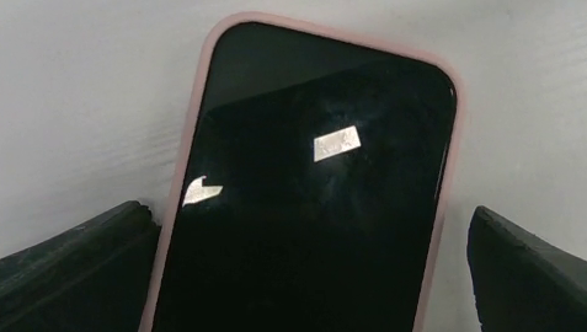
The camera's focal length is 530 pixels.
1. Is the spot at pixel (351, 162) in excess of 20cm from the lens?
nope
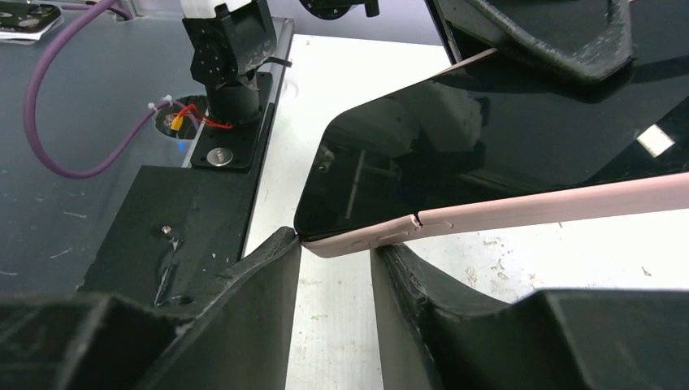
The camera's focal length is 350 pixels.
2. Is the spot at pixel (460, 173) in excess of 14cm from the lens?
nope
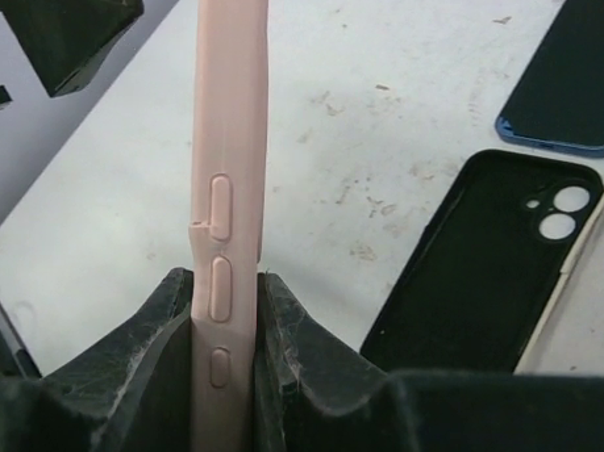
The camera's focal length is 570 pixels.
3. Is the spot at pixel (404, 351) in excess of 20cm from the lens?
yep
